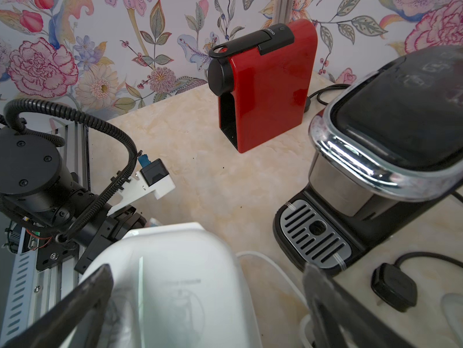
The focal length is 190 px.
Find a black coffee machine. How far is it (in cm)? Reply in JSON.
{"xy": [402, 135], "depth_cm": 12.9}
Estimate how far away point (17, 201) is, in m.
0.17
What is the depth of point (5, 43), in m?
0.45
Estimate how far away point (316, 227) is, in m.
0.31
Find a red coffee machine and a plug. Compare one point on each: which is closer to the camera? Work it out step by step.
Red coffee machine: at (261, 65), depth ≈ 33.9 cm
Plug: at (392, 284), depth ≈ 24.1 cm
Compare the depths: 24.1 < 33.9
Closer to the camera: plug
